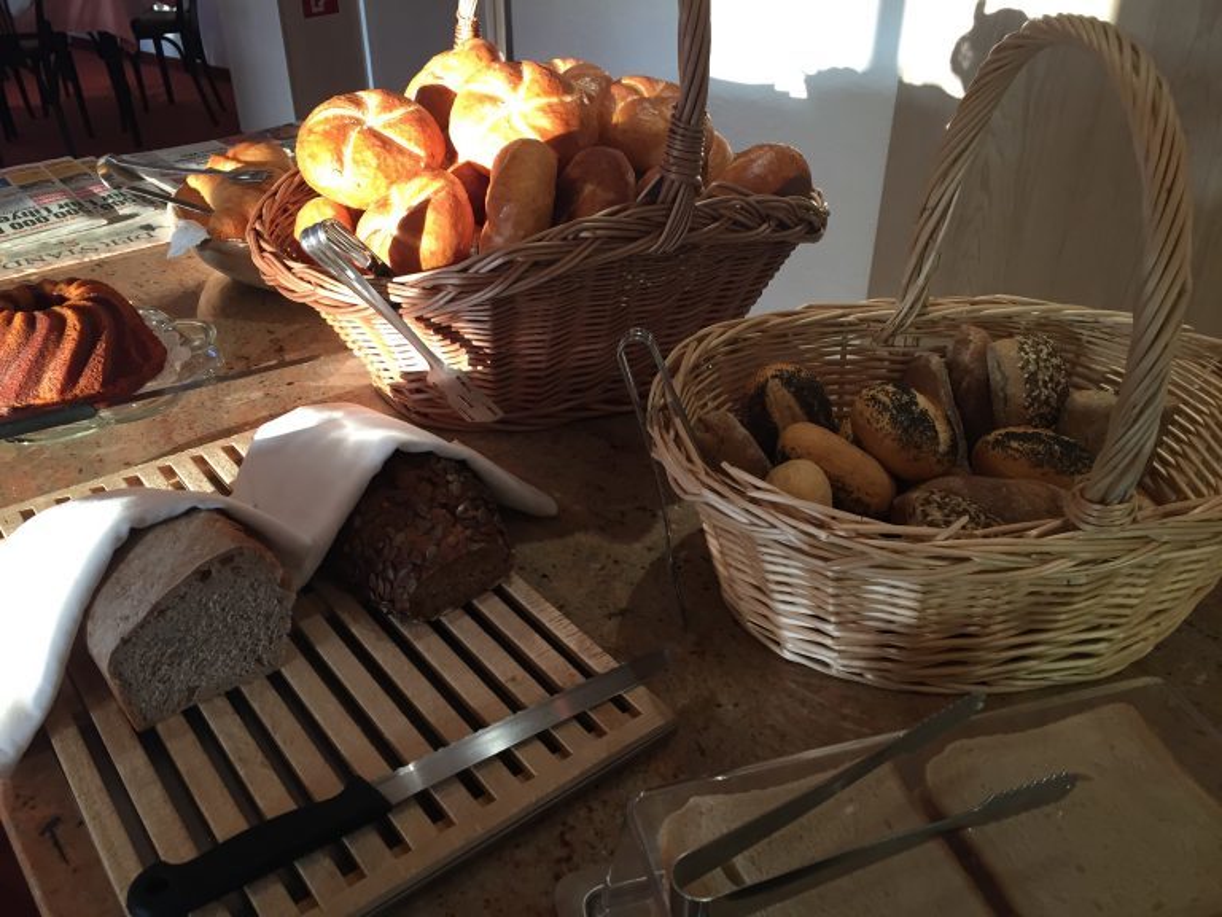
The direct distance between the kaiser roll at <366, 145> and the metal serving tongs at <347, 274> works out to one hundred thirty-five millimetres.
The direct distance between pixel <535, 551> and pixel <818, 553> works out to two hundred fifty-seven millimetres.
The direct distance between pixel <719, 394> and pixel <29, 686> works out to four hundred fifty-five millimetres.
